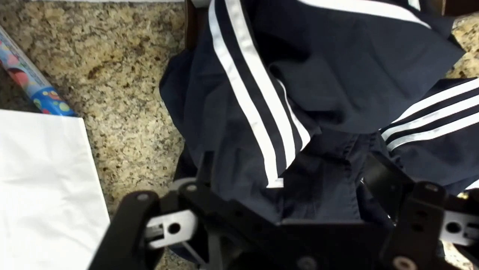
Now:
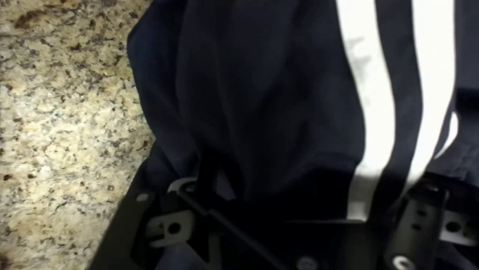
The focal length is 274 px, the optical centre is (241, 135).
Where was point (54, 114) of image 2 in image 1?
[123, 128]
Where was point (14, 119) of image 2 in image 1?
[100, 135]
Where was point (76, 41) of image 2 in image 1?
[125, 81]
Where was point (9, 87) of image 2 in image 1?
[94, 116]
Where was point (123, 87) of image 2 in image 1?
[160, 106]
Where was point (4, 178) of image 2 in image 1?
[103, 169]
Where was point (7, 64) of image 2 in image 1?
[89, 102]
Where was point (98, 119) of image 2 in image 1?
[149, 128]
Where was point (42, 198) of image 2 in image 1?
[127, 179]
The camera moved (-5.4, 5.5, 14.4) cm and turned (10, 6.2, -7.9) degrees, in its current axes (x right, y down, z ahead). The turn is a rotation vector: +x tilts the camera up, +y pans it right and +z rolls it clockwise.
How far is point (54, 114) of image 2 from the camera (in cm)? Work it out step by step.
Same point in image 1: (123, 128)
Lens distortion: small
Without the rotation = (123, 128) rotated by (-10, -6.2, 7.9) degrees = (84, 158)
Parallax in y = 158 - 114 = 44 px
Pixels from centre = 158 - 135 = 23 px
Depth = (focal length · move down - pixels from centre · move ahead) / parallax = (274 · 5.5 - 23 · 14.4) / 44 = (1507 - 331.2) / 44 = 1175.8 / 44 = 26.7 cm
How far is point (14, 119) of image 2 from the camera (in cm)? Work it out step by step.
Same point in image 1: (100, 135)
Lens distortion: small
Without the rotation = (100, 135) rotated by (-10, -6.2, 7.9) degrees = (57, 162)
Parallax in x = 57 - 14 = 43 px
Pixels from centre = 57 - 241 = -184 px
Depth = (focal length · move right - pixels from centre · move ahead) / parallax = (274 · (-5.4) - (-184) · 14.4) / 43 = (-1479.6 - (-2649.6)) / 43 = 1170 / 43 = 27.2 cm
